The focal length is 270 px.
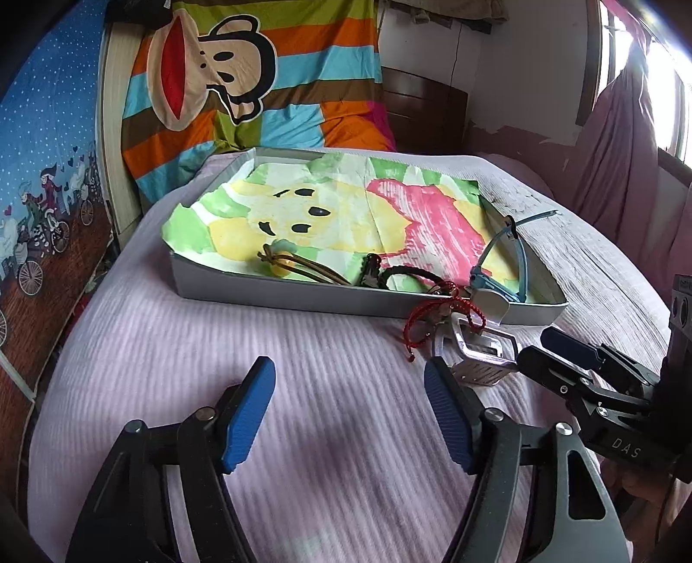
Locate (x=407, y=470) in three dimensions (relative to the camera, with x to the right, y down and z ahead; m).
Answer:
(0.029, 0.086, 0.105)

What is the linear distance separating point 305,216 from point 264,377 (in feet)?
0.613

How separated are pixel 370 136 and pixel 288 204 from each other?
1016 millimetres

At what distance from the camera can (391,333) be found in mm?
167

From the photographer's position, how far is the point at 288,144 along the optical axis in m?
0.946

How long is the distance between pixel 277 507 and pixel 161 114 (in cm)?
127.1

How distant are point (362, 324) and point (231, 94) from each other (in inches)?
49.84

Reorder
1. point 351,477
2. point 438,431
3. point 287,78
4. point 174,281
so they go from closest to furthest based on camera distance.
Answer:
point 351,477 → point 438,431 → point 174,281 → point 287,78

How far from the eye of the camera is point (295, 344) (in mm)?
148

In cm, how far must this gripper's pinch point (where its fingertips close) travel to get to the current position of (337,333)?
3.0

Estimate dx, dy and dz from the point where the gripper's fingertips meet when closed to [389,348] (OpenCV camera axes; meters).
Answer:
(0.026, 0.000, 0.027)

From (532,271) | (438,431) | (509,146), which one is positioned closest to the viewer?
(438,431)

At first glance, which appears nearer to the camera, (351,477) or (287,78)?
(351,477)

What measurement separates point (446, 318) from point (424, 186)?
25.2 centimetres

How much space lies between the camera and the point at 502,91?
3.415ft

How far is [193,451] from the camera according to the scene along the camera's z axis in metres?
0.054

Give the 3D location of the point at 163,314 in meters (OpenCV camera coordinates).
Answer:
(-0.111, 0.014, 0.132)

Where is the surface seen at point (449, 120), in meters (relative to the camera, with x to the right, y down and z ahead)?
(0.660, -1.109, 1.364)

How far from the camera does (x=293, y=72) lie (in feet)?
3.088

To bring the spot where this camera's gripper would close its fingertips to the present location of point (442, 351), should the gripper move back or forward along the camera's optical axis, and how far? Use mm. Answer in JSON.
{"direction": "forward", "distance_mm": 31}

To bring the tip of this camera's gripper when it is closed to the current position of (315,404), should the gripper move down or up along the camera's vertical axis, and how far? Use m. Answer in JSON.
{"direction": "down", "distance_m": 0.021}

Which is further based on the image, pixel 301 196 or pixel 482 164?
pixel 482 164

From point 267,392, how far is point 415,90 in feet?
5.692

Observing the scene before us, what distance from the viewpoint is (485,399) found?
14.7cm

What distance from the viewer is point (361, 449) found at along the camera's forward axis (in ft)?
0.363

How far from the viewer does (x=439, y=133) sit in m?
1.414

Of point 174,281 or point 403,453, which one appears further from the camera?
point 174,281
